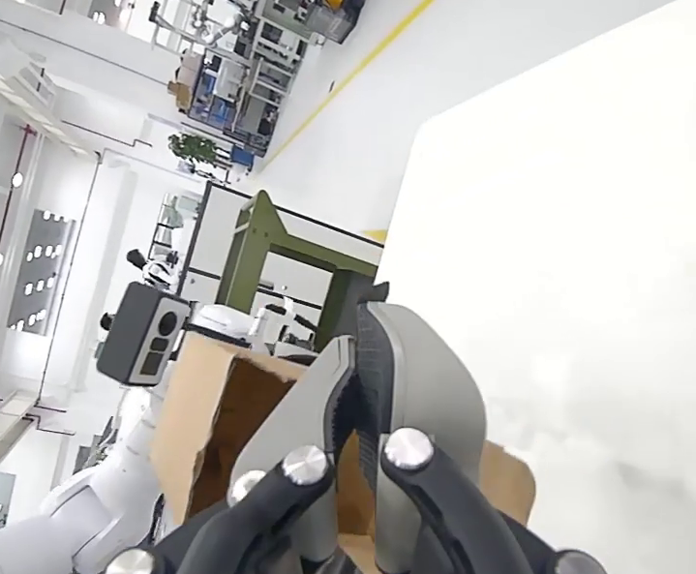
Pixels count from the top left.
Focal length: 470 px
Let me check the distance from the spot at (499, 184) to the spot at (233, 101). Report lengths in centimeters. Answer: 475.6 centimeters
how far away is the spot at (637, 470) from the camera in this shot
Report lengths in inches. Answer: 10.6 inches
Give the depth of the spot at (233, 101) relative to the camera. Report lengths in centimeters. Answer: 473.3 centimeters
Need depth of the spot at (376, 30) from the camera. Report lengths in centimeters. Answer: 297.2 centimeters
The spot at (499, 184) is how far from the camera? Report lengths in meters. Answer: 0.494 meters
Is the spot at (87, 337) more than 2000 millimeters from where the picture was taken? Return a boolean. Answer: true
